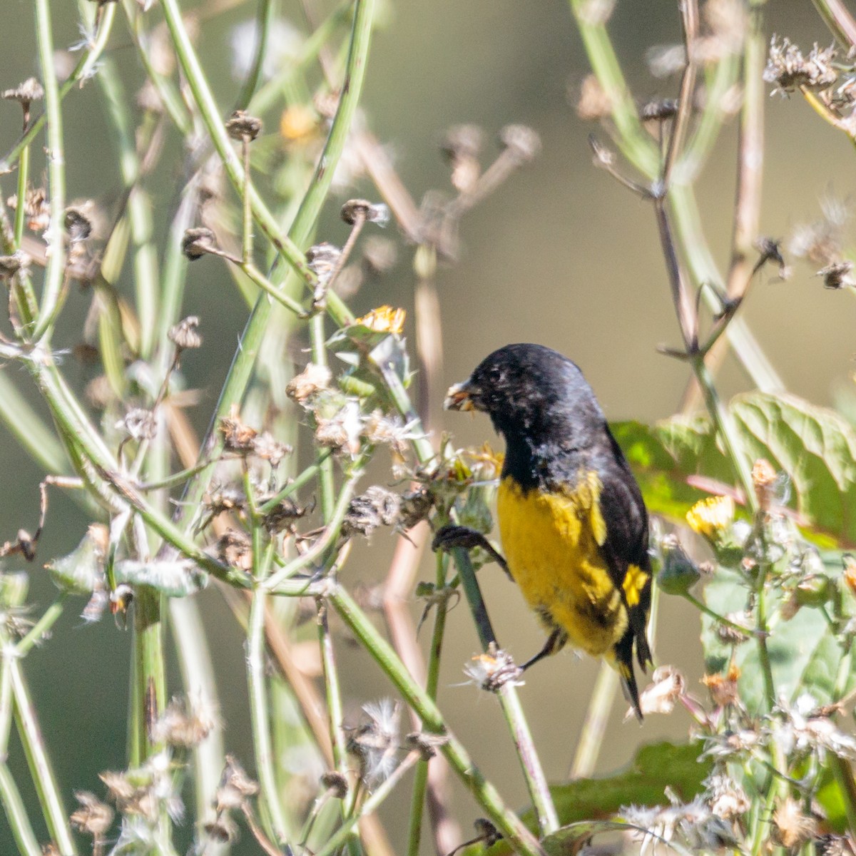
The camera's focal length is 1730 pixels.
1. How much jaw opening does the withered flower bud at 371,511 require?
0.009 m
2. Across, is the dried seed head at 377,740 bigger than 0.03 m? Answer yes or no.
no
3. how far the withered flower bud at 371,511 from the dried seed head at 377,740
0.057 m
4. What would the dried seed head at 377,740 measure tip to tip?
0.020 m
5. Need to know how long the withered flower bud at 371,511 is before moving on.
0.016 m
